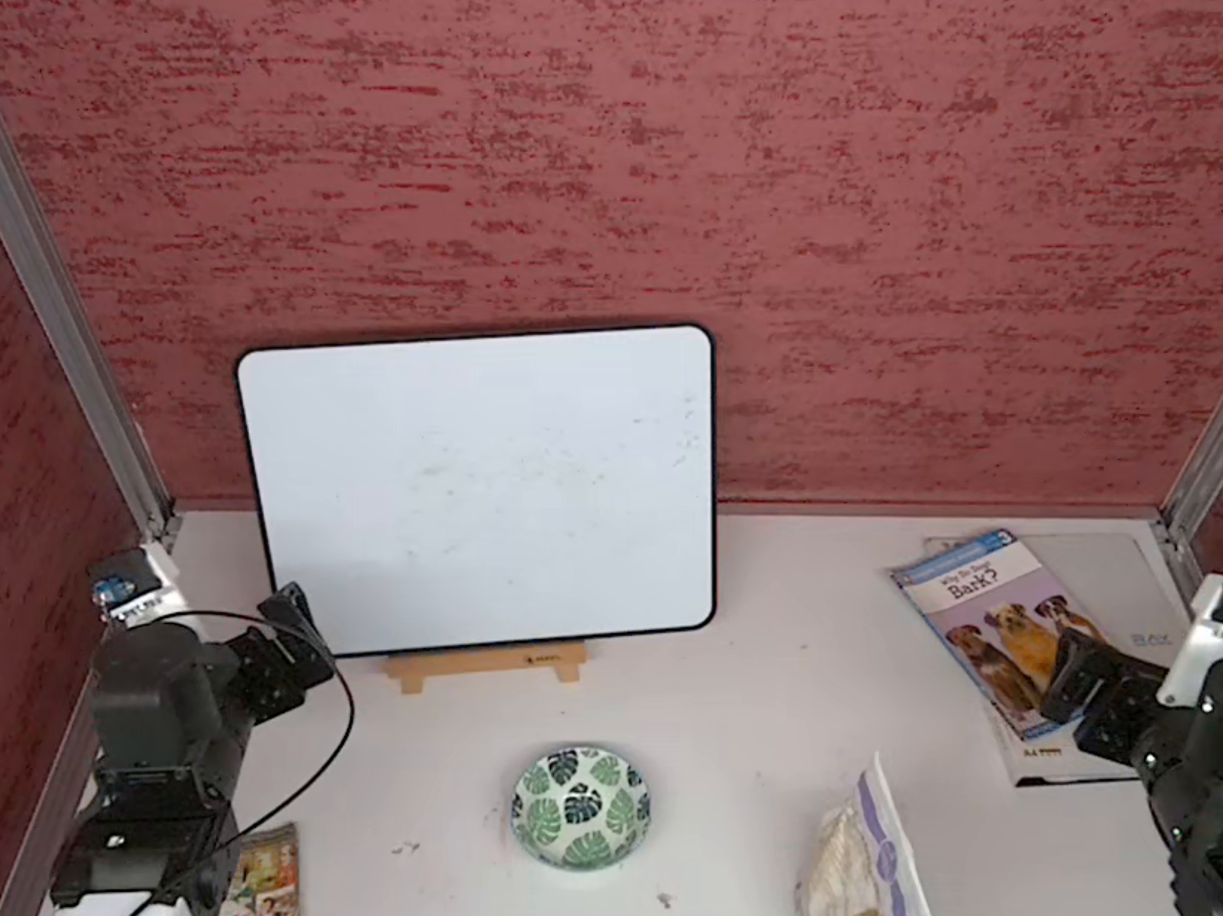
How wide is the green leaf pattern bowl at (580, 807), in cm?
12.6
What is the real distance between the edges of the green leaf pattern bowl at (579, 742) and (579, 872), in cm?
11.3
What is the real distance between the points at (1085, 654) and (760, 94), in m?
0.53
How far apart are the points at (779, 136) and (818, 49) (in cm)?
7.7
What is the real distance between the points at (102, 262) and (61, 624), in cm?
35.7
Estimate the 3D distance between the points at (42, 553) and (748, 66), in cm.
79.2
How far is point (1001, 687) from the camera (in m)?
1.04
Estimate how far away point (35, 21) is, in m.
0.86
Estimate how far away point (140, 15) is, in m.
0.86
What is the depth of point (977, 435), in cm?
120.3
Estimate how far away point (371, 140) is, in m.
0.93
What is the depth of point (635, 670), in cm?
107.4
